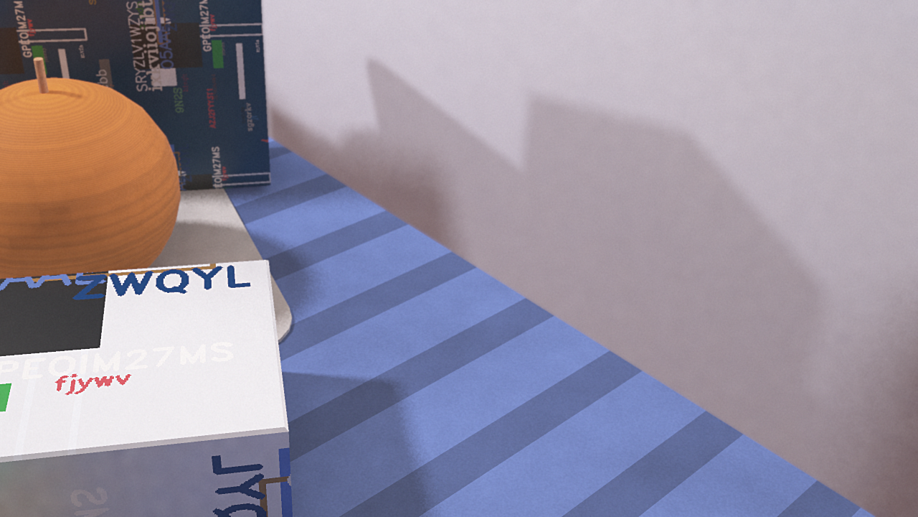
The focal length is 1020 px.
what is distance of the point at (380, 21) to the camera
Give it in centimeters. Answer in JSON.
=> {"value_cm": 82.3}
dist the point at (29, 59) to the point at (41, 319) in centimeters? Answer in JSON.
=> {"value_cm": 13.0}
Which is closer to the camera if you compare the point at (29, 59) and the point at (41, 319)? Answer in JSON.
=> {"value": "point at (41, 319)"}
